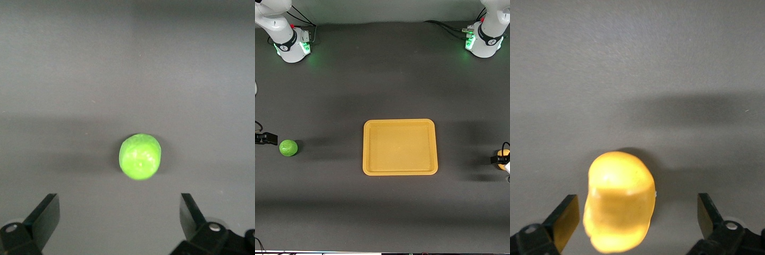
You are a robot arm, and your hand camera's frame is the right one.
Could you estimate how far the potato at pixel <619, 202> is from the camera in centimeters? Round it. 17 cm
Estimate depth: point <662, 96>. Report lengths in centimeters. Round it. 19 cm
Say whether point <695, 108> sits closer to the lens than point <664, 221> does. yes
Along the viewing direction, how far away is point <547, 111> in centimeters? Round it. 21 cm
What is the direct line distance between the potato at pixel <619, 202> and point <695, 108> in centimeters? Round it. 11 cm
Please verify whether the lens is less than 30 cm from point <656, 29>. yes
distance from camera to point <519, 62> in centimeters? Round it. 20 cm
